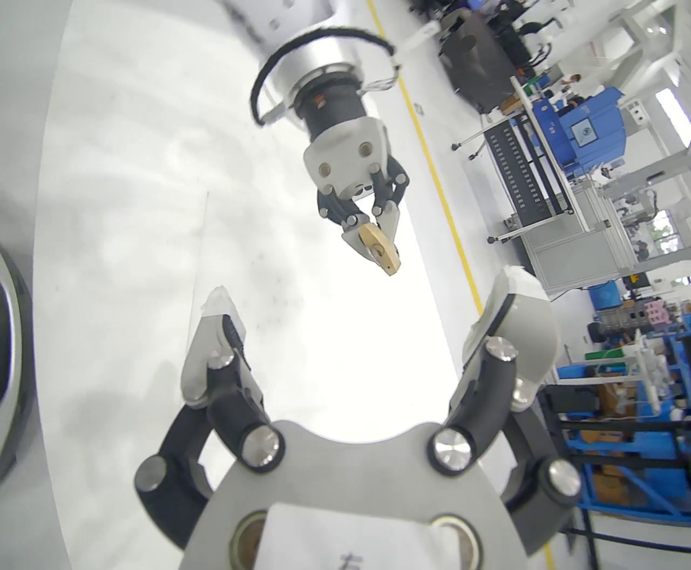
What's the depth to the spot at pixel column 381, row 249? Use m.
Answer:
0.217 metres
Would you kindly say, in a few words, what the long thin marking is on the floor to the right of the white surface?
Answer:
A yellow floor line
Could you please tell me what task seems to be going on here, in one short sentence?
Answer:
One robot gripper is holding a small object above a white surface while another gripper is open nearby.
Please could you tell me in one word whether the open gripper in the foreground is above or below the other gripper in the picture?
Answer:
Below
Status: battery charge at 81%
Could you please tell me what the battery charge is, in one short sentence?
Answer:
The battery charge is 81%.
